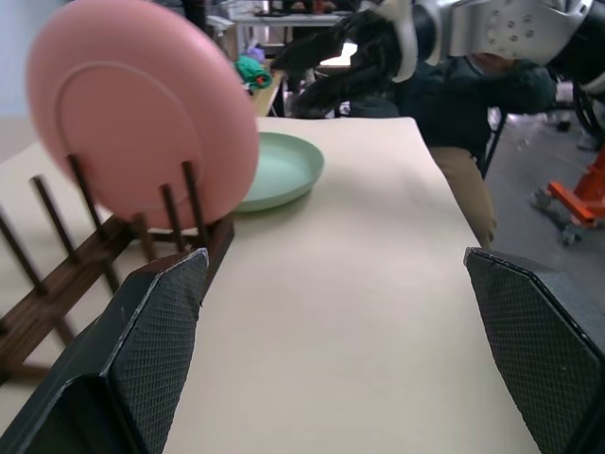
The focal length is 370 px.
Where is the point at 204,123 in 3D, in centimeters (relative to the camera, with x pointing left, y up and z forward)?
(7.1, 7.7, 27.1)

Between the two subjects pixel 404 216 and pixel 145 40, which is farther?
pixel 404 216

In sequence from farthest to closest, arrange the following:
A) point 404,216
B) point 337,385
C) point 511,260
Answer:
point 404,216
point 337,385
point 511,260

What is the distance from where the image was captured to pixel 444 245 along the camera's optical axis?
0.346m

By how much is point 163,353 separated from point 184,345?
0.038 ft

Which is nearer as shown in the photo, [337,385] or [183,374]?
[183,374]

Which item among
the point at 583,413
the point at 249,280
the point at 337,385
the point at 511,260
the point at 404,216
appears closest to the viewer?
the point at 583,413

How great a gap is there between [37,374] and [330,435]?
183 mm

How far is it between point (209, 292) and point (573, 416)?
0.859 ft

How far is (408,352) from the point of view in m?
0.249

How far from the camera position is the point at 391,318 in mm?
274

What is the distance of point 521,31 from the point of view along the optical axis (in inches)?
12.45

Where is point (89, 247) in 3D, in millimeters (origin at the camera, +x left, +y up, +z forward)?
(172, -14, 302)

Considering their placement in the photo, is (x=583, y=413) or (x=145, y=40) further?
(x=145, y=40)

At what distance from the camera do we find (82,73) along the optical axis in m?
0.256

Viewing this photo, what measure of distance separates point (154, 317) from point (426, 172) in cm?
44.5

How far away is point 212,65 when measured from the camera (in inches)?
10.12

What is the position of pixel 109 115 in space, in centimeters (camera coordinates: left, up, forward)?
(14.1, 8.4, 27.3)

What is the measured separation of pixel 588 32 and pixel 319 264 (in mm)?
297

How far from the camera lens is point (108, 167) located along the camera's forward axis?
302 millimetres

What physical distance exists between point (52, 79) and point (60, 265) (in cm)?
13.5

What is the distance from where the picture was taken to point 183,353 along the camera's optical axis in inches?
3.24

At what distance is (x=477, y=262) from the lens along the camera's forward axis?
0.096 meters
